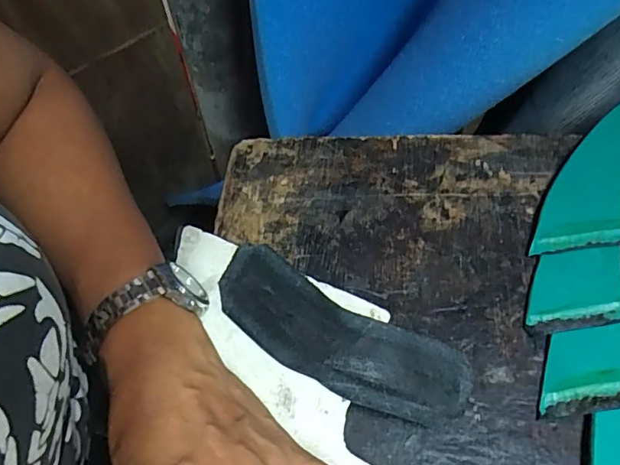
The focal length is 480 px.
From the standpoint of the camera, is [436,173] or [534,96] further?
[534,96]

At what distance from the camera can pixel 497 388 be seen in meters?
0.272

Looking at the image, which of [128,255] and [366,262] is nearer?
[128,255]

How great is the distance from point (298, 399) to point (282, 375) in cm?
1.5

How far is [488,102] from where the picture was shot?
407 mm

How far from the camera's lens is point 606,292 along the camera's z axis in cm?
28.8

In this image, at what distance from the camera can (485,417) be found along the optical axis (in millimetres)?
263

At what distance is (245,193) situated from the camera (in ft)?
1.182

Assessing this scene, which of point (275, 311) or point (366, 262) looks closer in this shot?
point (275, 311)

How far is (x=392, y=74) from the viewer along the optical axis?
477mm

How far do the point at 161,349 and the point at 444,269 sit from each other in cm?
18.4

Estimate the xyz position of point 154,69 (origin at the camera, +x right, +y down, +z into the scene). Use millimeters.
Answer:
(-293, -305, 902)

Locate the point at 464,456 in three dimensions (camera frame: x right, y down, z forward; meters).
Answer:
(0.080, 0.116, 0.254)

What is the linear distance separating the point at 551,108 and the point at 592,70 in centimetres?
4.6

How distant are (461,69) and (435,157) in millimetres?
82

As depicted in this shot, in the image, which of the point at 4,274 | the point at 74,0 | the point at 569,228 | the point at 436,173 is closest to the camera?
the point at 4,274

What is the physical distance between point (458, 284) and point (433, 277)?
0.62 inches

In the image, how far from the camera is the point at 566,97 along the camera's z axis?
47.0 cm

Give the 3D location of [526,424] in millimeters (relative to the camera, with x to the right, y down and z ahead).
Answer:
(114, 102, 260)

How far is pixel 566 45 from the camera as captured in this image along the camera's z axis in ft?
1.172

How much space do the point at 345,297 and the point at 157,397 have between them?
0.120 meters

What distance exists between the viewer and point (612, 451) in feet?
0.796

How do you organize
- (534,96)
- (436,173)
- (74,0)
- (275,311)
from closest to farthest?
(275,311), (436,173), (534,96), (74,0)
